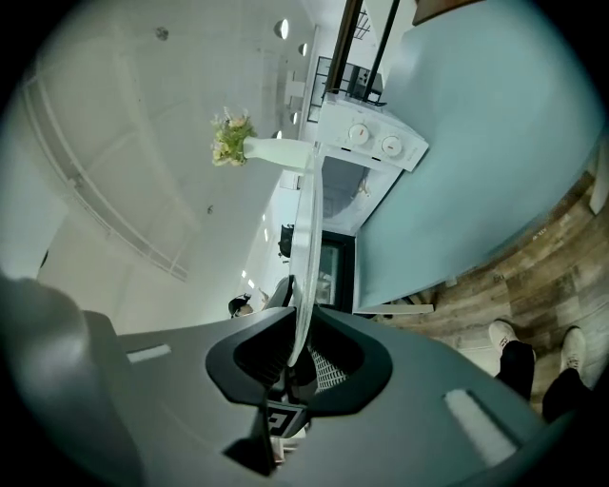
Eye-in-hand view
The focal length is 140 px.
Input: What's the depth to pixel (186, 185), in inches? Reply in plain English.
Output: The distance between the lens and pixel (186, 185) is 92.4 in.
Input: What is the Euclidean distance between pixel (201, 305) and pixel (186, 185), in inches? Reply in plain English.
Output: Taking depth into account, pixel (201, 305) and pixel (186, 185) are 100.5 in apart.
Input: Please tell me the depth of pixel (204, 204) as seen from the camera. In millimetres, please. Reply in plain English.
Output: The camera is separated from pixel (204, 204) by 2987 mm.
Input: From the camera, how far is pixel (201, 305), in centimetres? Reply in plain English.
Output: From the lens, pixel (201, 305) is about 257.2 cm away.
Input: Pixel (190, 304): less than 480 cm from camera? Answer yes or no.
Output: Yes.
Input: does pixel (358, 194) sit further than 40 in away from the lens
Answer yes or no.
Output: No.
